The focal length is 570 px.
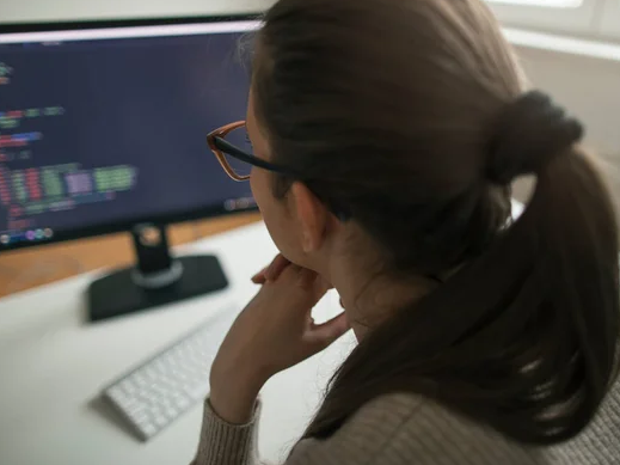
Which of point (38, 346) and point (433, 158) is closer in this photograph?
point (433, 158)

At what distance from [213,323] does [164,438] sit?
0.72 feet

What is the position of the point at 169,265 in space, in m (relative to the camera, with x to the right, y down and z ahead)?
(-0.26, 0.06, 1.05)

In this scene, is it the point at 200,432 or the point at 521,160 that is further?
the point at 200,432

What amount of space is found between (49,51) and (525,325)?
2.37 feet

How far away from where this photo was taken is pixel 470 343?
1.54 feet

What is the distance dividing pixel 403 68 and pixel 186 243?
38.4 inches

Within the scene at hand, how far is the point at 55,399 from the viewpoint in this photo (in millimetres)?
799

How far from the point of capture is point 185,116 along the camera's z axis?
0.92m

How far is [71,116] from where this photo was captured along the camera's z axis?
2.80 feet

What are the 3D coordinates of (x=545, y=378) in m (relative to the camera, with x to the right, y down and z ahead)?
(0.20, 0.12, 0.47)

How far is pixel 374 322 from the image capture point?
23.3 inches

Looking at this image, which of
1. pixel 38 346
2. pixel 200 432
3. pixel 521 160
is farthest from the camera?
pixel 38 346

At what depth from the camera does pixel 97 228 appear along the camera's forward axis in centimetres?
95

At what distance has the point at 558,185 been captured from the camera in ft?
1.37

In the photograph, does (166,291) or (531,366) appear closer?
(531,366)

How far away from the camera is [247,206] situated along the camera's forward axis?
40.5 inches

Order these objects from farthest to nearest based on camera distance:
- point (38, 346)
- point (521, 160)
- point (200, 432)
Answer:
point (38, 346) > point (200, 432) > point (521, 160)

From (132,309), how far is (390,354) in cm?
59

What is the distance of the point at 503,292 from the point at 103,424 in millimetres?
562

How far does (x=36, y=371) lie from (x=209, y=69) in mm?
526

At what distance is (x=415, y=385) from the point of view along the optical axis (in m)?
0.46

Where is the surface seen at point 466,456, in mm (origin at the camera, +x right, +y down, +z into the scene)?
(119, 170, 436)
